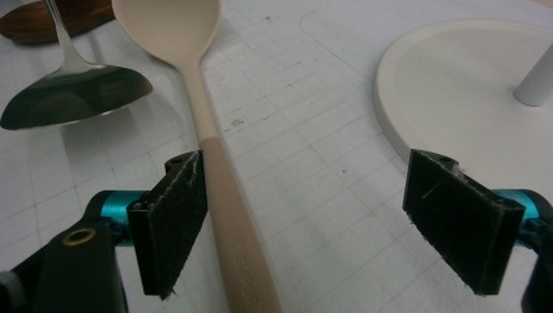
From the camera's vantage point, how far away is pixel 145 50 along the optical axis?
23.8cm

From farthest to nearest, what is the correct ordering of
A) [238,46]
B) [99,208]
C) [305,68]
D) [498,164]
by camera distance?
[238,46], [305,68], [498,164], [99,208]

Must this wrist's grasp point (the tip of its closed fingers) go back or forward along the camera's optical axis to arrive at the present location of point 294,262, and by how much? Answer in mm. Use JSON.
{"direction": "forward", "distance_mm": 36}

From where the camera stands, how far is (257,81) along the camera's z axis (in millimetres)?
233

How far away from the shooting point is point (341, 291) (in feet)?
0.46

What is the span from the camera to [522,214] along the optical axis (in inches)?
2.48

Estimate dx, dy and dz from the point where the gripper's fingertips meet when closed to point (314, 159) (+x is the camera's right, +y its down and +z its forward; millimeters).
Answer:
(16, -6, 73)

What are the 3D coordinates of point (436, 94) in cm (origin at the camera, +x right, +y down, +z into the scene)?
(11.4, -4.4, 20.0)

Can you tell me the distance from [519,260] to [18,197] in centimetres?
28.7

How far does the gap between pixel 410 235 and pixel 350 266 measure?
0.04 metres

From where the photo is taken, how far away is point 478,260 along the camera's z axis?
70 millimetres

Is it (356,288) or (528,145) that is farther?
(528,145)

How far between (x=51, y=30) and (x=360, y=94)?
0.978 feet

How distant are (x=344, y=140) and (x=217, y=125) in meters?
0.09

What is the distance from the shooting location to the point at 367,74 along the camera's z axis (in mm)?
233

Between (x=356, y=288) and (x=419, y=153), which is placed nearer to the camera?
(x=419, y=153)

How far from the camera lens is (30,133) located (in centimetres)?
20.8

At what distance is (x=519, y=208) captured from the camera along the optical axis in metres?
0.06

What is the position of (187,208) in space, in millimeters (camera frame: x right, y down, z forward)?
(-27, 16, 86)

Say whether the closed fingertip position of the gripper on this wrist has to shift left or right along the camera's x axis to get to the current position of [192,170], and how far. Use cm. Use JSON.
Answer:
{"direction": "left", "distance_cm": 3.6}

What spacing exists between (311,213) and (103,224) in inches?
4.58

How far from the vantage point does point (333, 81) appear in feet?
0.75

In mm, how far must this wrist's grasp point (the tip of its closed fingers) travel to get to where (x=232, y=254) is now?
58

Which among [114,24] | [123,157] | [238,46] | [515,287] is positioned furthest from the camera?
[114,24]

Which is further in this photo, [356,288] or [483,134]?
[483,134]

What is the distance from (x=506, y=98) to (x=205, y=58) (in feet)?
0.78

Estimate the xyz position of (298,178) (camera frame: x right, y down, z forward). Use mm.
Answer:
(14, 13, 178)
